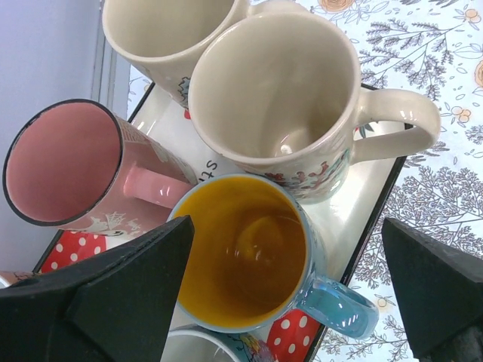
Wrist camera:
> Quick one: depth of the tray at [343, 216]?
approx. 0.279 m
> distance left right from fingers to the tray at [343, 216]?
right 0.048 m
